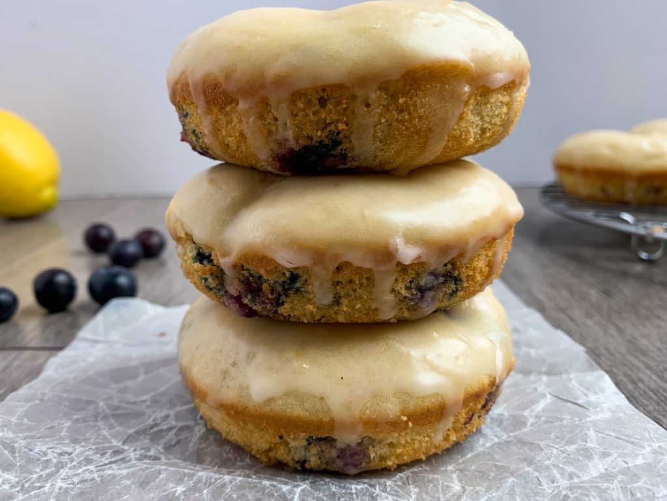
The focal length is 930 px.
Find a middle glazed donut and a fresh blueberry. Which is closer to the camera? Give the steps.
Middle glazed donut: pixel (342, 240), depth ≈ 19.3 cm
Fresh blueberry: pixel (112, 284), depth ≈ 32.1 cm
Depths: 19.3 < 32.1
Closer to the camera: middle glazed donut
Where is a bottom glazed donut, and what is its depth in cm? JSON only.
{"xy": [346, 382], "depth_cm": 20.2}
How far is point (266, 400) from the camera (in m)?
0.204
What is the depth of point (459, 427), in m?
0.212
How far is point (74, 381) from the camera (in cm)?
24.9
